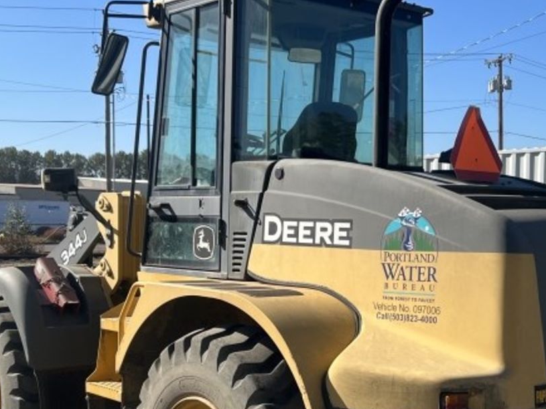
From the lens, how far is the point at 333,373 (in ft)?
12.7

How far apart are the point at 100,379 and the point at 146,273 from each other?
637 mm

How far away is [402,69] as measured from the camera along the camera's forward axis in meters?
5.32

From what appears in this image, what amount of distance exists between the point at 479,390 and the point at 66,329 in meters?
2.98

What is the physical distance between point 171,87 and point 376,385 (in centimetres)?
238

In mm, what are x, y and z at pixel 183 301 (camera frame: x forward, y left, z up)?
(4798, 437, -478)

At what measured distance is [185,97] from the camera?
17.5ft

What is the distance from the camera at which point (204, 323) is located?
16.3ft

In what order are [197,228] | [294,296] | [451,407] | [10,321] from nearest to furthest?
1. [451,407]
2. [294,296]
3. [197,228]
4. [10,321]

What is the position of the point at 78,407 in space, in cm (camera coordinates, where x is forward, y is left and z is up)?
(594, 119, -124)

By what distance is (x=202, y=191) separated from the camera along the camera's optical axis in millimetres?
5107

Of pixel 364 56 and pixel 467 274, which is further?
pixel 364 56

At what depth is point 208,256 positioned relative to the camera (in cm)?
504

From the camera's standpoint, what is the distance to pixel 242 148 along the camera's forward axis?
16.0 feet

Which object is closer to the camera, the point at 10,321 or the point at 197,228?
the point at 197,228

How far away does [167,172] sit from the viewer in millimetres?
5442

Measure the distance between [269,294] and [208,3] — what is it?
170 centimetres

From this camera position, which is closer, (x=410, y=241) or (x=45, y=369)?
(x=410, y=241)

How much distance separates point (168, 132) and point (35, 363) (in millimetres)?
1570

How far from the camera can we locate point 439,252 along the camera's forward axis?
3.89 m

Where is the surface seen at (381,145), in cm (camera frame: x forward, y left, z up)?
(442, -49, 26)

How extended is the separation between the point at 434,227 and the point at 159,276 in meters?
1.92

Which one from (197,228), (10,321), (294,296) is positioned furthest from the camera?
(10,321)
